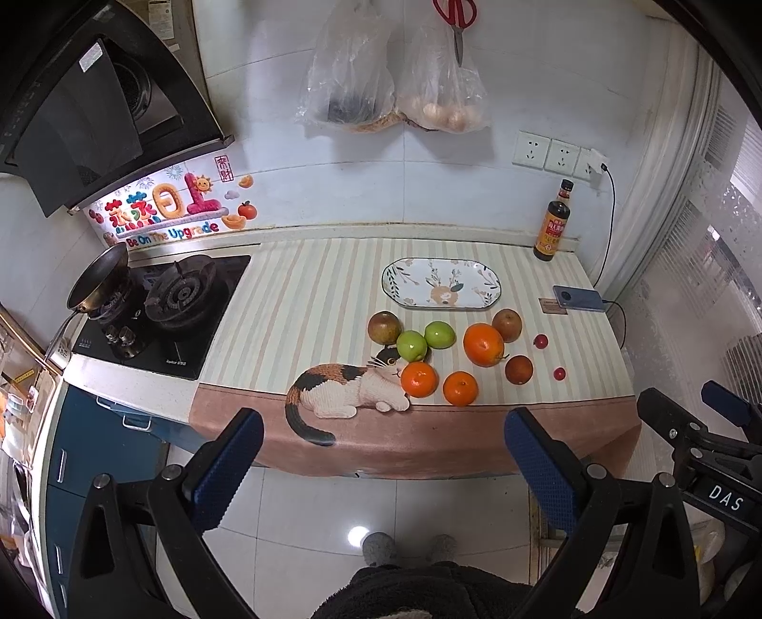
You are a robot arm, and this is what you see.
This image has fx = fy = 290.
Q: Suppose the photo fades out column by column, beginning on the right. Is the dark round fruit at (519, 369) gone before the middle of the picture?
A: yes
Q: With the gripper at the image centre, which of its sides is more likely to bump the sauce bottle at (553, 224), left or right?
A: right
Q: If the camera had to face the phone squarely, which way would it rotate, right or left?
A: right
